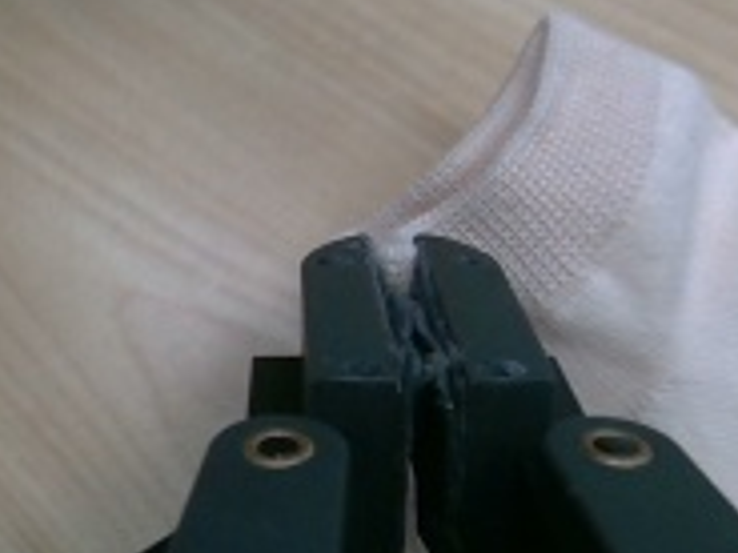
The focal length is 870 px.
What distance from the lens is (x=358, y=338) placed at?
0.08 meters

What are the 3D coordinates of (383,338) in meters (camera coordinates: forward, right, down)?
(0.084, 0.001, 0.006)

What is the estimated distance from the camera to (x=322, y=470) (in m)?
0.07

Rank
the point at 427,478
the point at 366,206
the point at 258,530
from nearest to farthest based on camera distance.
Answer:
the point at 258,530 < the point at 427,478 < the point at 366,206

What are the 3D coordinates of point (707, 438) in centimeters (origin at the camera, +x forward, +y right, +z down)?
(9.8, 3.7, 1.8)

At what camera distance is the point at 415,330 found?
0.304ft

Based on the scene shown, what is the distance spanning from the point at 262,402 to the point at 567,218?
0.04m

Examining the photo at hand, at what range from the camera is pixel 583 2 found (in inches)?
6.65

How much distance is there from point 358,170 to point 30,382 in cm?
6.1

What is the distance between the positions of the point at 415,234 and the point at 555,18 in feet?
0.12

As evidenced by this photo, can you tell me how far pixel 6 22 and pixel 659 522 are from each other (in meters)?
0.14

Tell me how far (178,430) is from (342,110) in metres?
0.06

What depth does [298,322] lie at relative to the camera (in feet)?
0.42

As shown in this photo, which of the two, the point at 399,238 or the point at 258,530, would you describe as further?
the point at 399,238

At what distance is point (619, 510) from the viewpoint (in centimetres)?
6.6

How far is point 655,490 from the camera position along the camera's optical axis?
0.07 m

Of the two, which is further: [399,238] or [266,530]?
[399,238]

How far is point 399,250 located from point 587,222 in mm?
22

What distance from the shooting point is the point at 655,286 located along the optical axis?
10.0 centimetres

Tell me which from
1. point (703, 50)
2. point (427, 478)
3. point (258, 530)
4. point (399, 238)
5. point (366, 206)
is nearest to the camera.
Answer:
point (258, 530)

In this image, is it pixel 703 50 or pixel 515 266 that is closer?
pixel 515 266

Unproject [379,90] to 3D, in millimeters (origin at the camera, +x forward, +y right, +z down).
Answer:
(153, 2, -33)

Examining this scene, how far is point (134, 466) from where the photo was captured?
0.11 m
